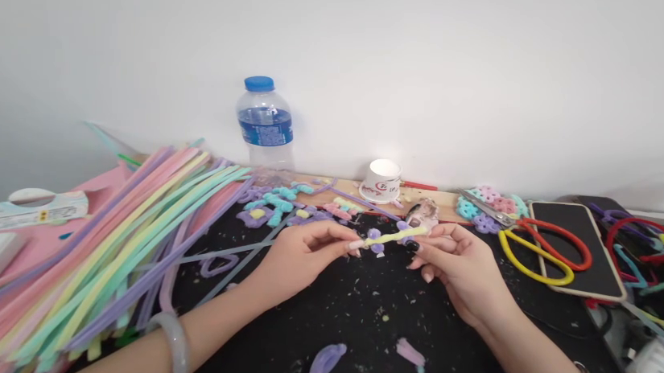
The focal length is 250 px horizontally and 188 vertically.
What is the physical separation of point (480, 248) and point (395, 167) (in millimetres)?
181

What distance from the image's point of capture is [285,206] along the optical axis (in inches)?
15.94

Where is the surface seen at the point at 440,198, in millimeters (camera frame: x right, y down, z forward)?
(189, 29, 434)

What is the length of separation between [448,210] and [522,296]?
161 millimetres

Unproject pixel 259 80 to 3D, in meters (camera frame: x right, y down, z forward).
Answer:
(-0.085, -0.163, 0.286)

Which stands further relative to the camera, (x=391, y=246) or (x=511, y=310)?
(x=391, y=246)

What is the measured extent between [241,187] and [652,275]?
0.593 m

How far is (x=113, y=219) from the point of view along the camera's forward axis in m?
0.344

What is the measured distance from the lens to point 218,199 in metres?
0.427

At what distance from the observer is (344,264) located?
349 millimetres

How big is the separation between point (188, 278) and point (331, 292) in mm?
160

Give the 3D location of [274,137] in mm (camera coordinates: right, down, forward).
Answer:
(-73, -86, 341)

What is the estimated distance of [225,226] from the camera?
1.293ft

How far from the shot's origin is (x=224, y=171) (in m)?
0.450

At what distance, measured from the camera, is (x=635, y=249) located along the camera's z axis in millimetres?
322

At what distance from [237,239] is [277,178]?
0.140 meters

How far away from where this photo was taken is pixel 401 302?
1.040 ft

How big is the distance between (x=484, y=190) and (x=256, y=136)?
1.266 ft

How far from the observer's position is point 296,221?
39.3cm
